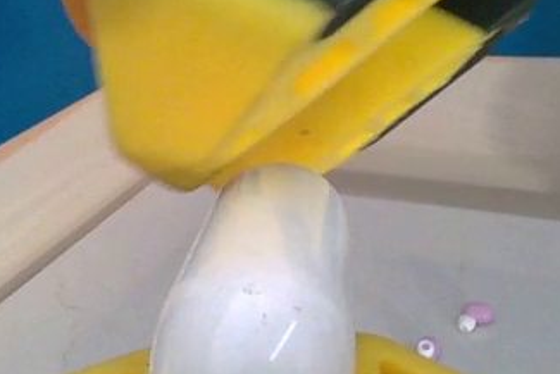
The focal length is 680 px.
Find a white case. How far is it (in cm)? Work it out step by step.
Position in the image: (247, 345)
Endpoints: (150, 355), (354, 355)
Size in pixels = 354 - 150 = 204 px
Physical size: about 2.0 cm
Distance = focal length * physical size / size in pixels = 680 * 2.0 / 204 = 6.7 cm
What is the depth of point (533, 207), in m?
0.662
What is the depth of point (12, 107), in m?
0.670
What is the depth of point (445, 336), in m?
0.490
